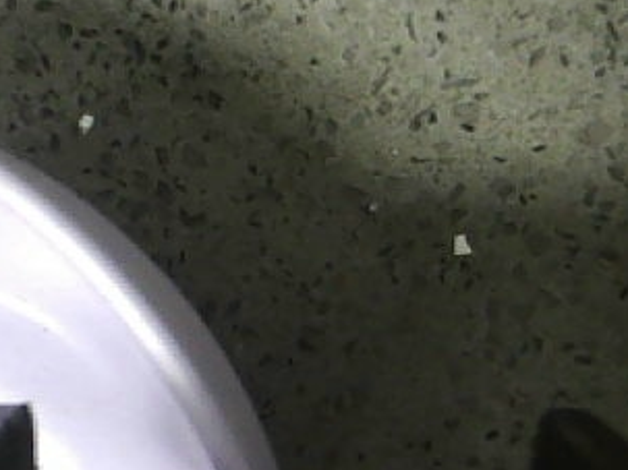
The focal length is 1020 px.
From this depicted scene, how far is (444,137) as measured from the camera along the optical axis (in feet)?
0.48

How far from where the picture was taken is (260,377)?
15.4 cm

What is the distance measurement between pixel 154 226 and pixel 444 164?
45 mm

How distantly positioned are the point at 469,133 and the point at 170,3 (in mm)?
49

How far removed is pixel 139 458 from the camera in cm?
14.9

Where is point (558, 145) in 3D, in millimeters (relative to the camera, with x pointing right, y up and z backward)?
(33, 12, -142)

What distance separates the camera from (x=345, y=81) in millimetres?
149

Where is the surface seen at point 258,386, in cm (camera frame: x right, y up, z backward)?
(-0.9, -2.3, -15.5)

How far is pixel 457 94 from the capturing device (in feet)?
0.47

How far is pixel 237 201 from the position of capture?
0.503 ft

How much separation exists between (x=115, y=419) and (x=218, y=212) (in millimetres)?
34

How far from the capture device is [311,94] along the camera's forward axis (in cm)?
15.1

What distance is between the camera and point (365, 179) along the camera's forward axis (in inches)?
5.89

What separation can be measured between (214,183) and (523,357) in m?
0.05

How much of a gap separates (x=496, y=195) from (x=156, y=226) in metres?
0.05

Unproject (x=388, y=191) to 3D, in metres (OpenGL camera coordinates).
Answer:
(0.011, 0.006, -0.149)

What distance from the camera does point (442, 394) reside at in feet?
0.48

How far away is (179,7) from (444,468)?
0.08 m
